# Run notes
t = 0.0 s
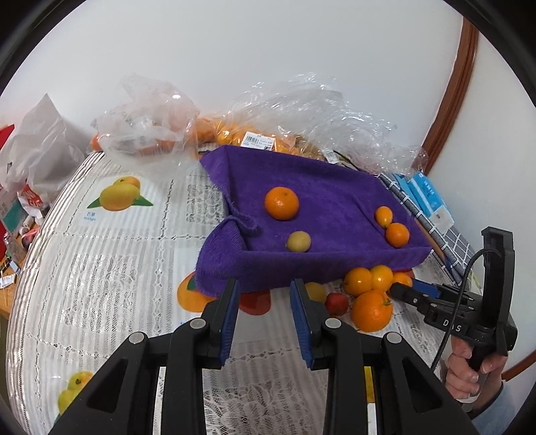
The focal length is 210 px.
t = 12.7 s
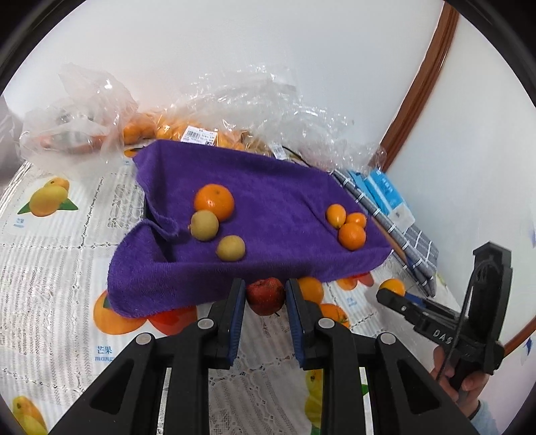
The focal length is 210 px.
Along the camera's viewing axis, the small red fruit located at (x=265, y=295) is 111 mm out.
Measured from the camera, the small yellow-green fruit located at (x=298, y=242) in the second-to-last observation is 206 mm away.
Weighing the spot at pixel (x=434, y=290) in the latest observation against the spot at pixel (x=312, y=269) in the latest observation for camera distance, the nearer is the spot at pixel (x=312, y=269) in the latest observation.
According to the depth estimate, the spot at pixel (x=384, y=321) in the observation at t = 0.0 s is 154 mm from the camera.
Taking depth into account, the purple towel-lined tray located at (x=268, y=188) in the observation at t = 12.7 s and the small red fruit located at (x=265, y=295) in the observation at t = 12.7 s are 230 mm apart.
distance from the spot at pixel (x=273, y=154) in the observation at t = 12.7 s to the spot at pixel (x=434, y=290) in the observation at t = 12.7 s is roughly 408 mm
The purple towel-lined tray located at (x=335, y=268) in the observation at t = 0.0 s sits 193 mm from the camera.
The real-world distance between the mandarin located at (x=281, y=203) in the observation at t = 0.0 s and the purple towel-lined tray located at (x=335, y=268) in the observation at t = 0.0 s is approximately 93 mm.
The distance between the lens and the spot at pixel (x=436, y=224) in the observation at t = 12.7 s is 517 mm.
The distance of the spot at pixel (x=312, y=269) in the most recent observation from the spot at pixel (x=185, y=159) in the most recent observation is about 212 mm.
